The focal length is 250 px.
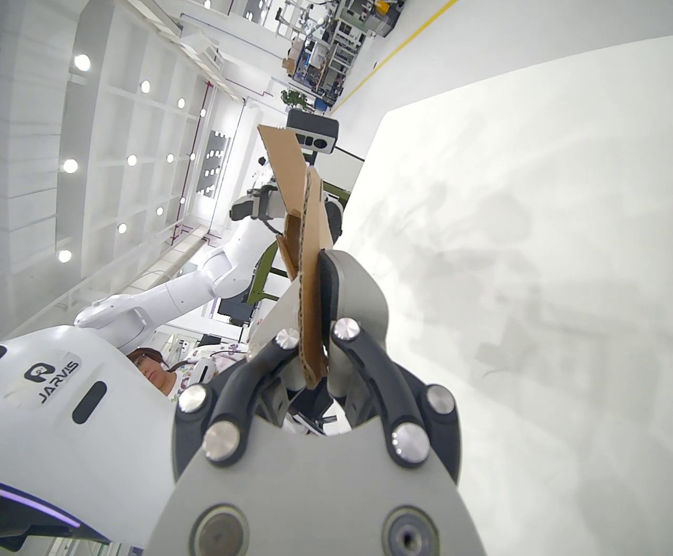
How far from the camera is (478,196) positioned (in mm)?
295

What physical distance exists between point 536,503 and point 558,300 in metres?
0.15

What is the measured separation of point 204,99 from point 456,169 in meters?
7.05

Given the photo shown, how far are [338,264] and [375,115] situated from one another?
8.529 ft

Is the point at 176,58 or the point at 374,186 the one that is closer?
the point at 374,186

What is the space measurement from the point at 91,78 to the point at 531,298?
17.329 feet

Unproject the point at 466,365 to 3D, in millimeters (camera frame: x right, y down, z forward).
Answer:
(135, 105, 248)

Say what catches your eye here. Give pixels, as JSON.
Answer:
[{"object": "carton", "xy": [293, 174]}]

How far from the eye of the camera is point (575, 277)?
0.18 m

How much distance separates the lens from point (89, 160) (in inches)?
144.69

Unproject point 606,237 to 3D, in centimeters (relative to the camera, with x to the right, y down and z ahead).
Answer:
(19.7, -1.7, 16.6)

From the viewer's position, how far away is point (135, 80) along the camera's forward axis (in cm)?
382.8

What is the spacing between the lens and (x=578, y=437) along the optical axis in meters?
0.15

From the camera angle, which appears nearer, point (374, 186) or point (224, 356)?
point (374, 186)

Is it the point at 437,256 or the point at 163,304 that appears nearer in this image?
the point at 437,256

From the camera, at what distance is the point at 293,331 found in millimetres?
86

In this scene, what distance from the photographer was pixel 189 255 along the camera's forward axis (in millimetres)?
5856

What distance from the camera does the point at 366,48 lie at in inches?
135.03
